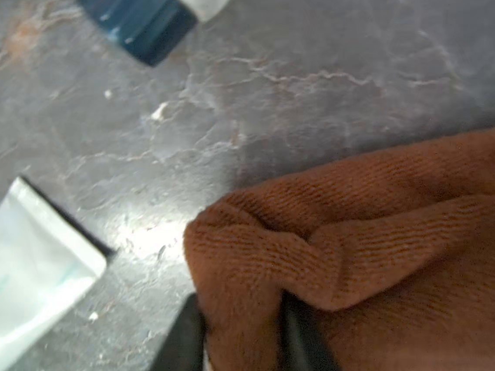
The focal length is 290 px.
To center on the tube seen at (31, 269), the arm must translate left.
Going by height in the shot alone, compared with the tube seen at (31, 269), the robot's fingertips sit lower.
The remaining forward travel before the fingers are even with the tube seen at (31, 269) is 3.2 centimetres.
